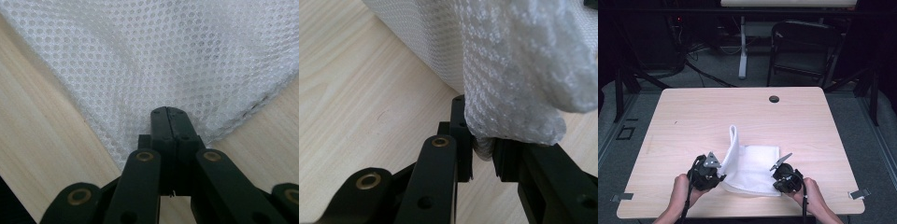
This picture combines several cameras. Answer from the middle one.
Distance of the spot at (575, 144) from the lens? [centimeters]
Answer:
about 15.7 cm
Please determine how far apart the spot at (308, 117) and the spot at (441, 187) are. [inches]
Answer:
about 6.7 in
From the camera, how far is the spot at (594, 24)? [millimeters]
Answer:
about 186 mm
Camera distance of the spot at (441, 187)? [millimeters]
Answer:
about 56 mm
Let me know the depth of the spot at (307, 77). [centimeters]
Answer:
about 19.1 cm
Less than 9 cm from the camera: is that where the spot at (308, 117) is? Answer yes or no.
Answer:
no
